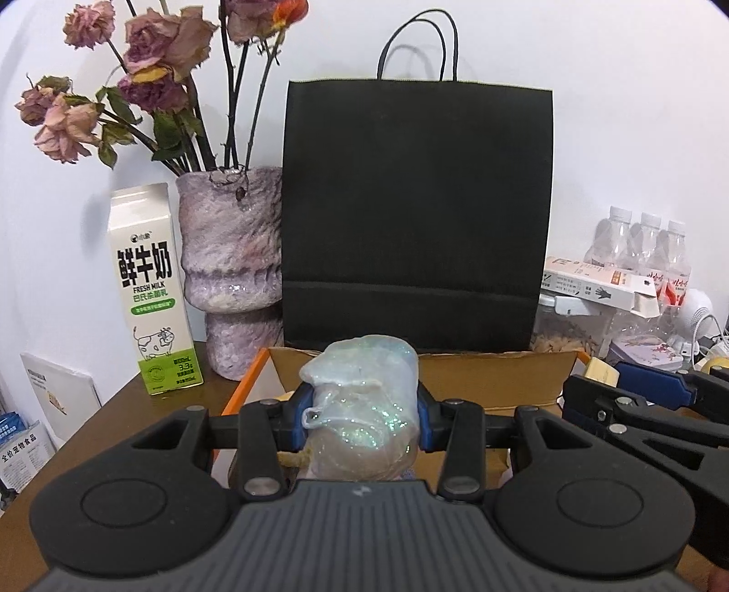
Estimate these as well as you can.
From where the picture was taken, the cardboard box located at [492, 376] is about 31.8cm away.
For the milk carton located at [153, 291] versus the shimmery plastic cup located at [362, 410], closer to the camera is the shimmery plastic cup.
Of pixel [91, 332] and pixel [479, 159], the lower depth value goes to pixel [479, 159].
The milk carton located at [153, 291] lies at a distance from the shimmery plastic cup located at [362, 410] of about 30.2cm.
